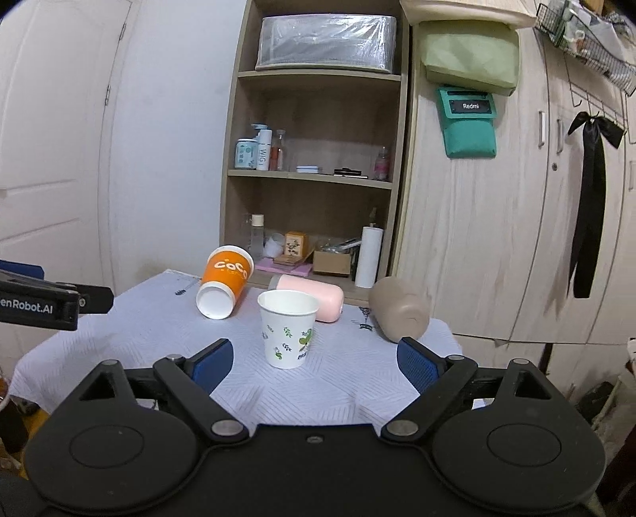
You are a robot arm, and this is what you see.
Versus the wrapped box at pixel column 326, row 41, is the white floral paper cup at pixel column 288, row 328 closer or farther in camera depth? closer
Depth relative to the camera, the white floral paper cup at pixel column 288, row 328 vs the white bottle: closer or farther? closer
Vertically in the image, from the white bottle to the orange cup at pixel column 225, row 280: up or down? down
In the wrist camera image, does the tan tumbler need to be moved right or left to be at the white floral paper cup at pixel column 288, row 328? left
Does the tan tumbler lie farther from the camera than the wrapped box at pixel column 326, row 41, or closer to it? closer
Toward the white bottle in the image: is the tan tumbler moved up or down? up
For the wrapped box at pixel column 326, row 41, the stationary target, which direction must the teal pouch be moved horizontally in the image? left
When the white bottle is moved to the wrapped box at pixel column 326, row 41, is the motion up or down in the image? up
